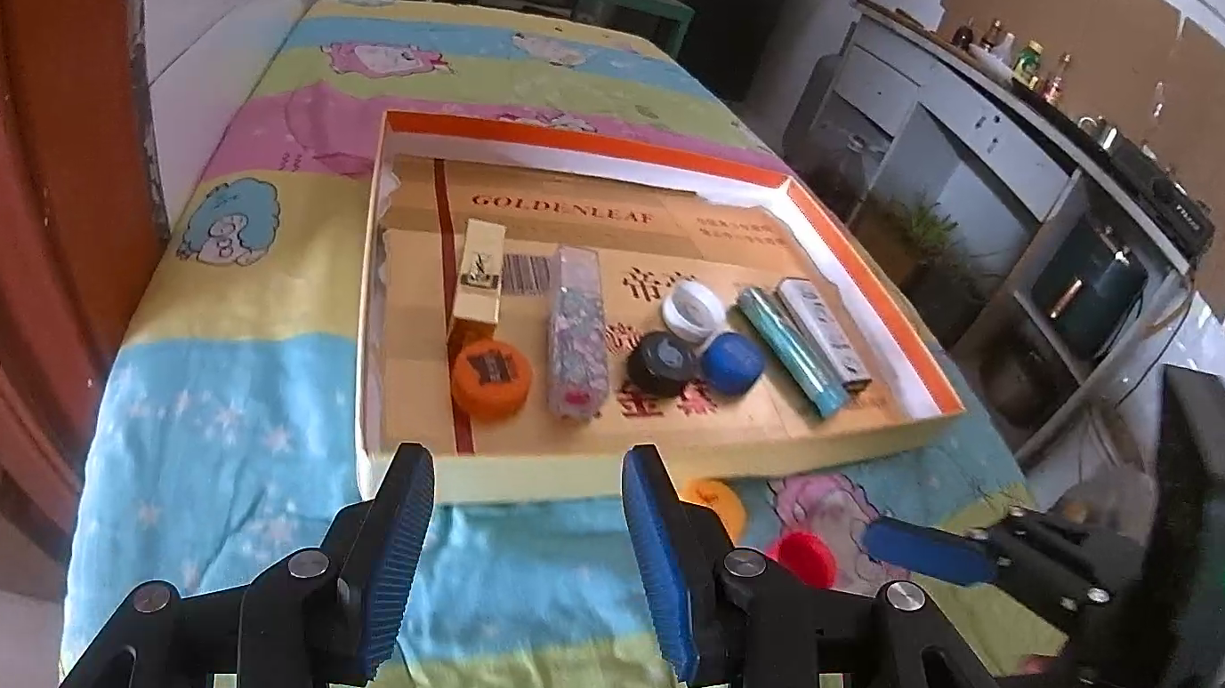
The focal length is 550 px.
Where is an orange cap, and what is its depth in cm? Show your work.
Position in the image: (493, 377)
Opposite edges: (492, 336), (492, 422)
Apparent size = 422 − 336 = 86 px
True size ≈ 3.3 cm
Depth = focal length × true size ÷ apparent size = 550 × 3.3 ÷ 86 = 21.1 cm
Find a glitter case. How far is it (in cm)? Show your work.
Position in the image: (577, 333)
Opposite edges: (548, 335), (607, 335)
Apparent size = 607 − 548 = 59 px
True size ≈ 2.3 cm
Depth = focal length × true size ÷ apparent size = 550 × 2.3 ÷ 59 = 21.4 cm
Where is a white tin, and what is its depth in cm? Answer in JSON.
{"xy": [823, 329], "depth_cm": 27.3}
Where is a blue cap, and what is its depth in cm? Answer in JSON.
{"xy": [731, 363], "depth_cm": 23.6}
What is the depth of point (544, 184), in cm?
33.2
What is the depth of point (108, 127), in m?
0.160
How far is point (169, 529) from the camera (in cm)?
13.8
